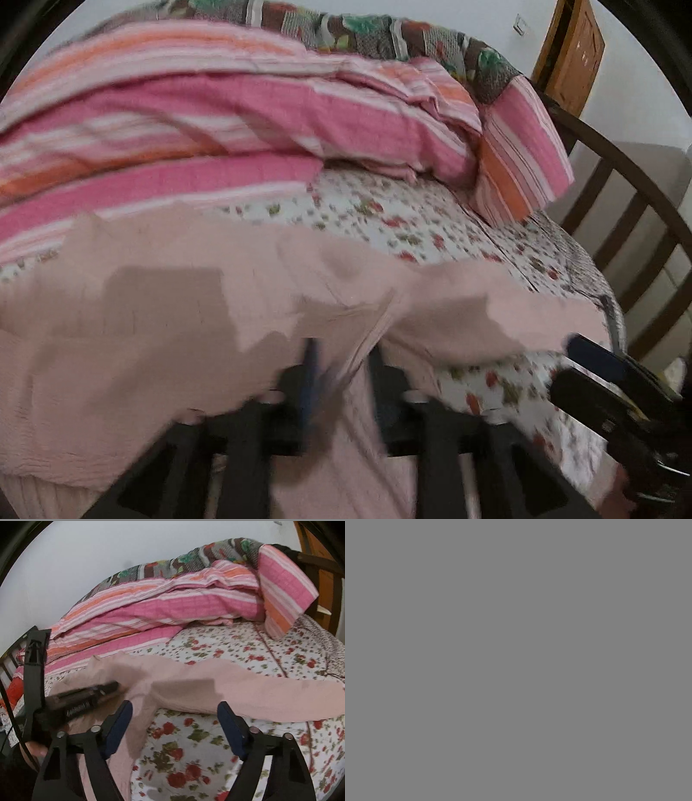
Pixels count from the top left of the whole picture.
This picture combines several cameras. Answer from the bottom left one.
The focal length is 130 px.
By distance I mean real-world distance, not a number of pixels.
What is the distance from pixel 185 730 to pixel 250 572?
0.496 m

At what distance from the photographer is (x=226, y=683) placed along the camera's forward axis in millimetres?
197

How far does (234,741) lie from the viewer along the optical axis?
0.072 m

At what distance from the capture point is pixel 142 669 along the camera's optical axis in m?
0.305

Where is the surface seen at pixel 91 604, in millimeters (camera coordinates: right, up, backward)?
(-329, 249, -403)

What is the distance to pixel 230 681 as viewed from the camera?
19.8cm

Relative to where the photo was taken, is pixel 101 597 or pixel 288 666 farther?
pixel 101 597

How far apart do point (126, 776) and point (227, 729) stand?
0.466ft

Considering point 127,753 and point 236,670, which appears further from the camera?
point 236,670

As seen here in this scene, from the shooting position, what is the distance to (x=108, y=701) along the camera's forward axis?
234 millimetres

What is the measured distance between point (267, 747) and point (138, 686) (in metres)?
0.237

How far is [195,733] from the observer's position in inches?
6.28

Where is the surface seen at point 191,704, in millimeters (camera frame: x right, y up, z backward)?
(24, -54, -191)

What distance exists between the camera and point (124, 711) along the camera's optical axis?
96mm

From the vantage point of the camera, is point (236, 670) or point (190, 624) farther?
point (190, 624)

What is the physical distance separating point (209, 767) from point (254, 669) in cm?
19.6

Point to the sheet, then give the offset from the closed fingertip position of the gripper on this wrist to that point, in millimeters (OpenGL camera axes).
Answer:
(215,650), offset (95, 78, -180)

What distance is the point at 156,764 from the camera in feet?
0.437
